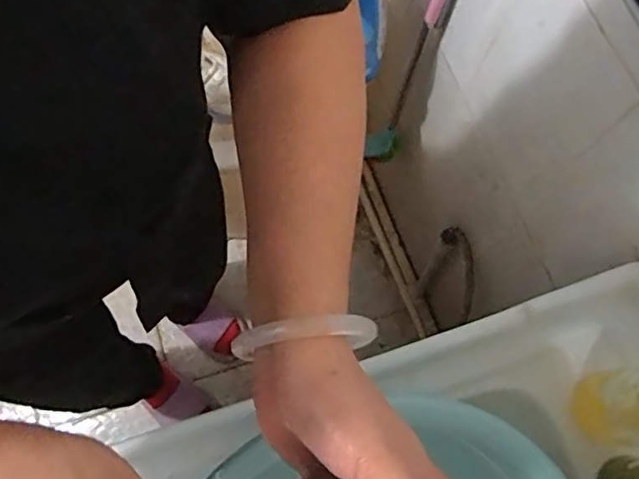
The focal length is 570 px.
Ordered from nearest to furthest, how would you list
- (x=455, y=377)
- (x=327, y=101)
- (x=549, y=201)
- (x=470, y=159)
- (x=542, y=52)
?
(x=327, y=101)
(x=455, y=377)
(x=542, y=52)
(x=549, y=201)
(x=470, y=159)

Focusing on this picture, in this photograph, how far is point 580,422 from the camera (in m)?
0.56

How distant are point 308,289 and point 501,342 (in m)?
0.35

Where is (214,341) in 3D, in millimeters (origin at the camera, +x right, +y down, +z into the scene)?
(-231, 223, 1254)

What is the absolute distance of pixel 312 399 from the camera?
10.32 inches

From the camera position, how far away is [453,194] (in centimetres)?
100.4

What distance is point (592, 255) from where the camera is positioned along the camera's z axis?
671 millimetres

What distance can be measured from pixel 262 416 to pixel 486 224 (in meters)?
0.71

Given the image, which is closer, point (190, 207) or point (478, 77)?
point (190, 207)

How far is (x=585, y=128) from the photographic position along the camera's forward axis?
2.069 ft

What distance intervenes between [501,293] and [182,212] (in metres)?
0.52

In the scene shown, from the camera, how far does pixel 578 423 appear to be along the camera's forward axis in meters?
0.56

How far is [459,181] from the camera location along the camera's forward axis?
97.4 centimetres

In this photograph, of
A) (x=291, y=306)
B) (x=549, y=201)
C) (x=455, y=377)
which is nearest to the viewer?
(x=291, y=306)

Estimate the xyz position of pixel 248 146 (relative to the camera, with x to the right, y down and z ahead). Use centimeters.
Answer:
(-4.3, -5.7, 33.9)

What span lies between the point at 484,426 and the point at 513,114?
0.46 meters

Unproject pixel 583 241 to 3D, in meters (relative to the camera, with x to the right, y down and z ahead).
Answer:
(0.317, 0.002, 0.683)

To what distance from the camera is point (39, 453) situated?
0.591 feet

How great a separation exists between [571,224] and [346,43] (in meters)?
0.47

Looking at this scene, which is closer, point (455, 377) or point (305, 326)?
point (305, 326)

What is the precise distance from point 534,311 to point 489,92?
373 millimetres

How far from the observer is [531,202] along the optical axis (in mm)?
784

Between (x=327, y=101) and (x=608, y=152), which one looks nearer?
(x=327, y=101)
